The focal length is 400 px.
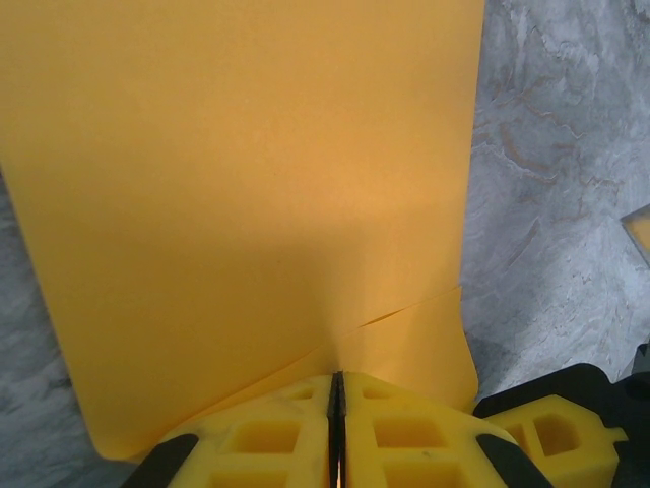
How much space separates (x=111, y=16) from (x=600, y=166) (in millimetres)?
203

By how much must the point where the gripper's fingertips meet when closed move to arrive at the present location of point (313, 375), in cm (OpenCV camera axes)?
(-0.5, -0.6, -0.4)

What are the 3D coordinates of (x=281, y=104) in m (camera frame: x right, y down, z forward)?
(-0.008, -0.024, 0.068)

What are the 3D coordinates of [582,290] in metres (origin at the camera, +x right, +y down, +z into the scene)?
(0.133, 0.024, 0.208)

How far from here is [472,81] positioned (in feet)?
0.34

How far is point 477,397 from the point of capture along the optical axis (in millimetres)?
152

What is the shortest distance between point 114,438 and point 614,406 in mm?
116

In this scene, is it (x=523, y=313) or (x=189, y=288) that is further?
(x=523, y=313)

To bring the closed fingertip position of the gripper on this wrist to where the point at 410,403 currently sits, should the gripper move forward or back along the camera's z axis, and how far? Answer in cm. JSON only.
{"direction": "back", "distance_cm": 2.0}

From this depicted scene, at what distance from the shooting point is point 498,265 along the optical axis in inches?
5.39

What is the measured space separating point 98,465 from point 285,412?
3.0 centimetres

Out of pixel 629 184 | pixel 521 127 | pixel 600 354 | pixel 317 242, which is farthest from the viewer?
pixel 600 354

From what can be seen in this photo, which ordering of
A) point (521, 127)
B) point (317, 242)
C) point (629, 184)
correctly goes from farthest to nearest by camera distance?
point (629, 184), point (521, 127), point (317, 242)

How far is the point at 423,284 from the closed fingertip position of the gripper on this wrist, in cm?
3.8

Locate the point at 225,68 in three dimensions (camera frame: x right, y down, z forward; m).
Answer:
(-0.016, -0.027, 0.061)

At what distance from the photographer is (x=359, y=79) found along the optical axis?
78 mm

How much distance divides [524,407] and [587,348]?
16.4cm

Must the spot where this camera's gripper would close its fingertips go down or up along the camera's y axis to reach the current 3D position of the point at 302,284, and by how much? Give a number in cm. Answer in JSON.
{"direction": "up", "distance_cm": 2.7}

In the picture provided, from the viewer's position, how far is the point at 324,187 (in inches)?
3.10

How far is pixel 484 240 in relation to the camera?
127mm

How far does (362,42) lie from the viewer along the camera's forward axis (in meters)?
0.08

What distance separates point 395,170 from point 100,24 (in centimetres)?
6.2

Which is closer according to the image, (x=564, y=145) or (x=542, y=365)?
(x=564, y=145)

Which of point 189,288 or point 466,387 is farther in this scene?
point 466,387

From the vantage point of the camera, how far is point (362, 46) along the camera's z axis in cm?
7.7

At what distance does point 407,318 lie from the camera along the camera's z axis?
0.11 meters
